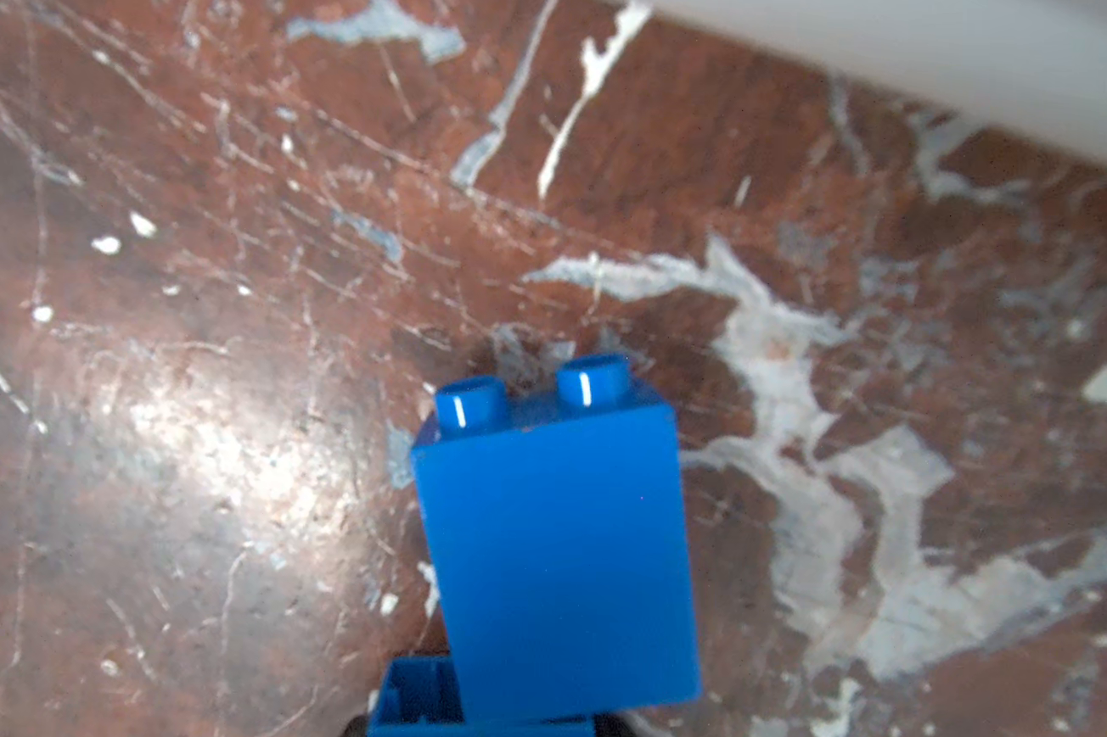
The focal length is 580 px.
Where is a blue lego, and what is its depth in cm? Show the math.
Position in the image: (548, 477)
Edges: (431, 556), (684, 522)
Size in the image = sqrt((684 - 431)**2 + (556 - 522)**2) = 255 px
Actual size ~ 3.1 cm
Depth = focal length * actual size / size in the image = 580 * 3.1 / 255 = 7.1 cm
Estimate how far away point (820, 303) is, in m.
0.08
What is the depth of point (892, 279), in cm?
7.6
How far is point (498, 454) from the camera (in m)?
0.07
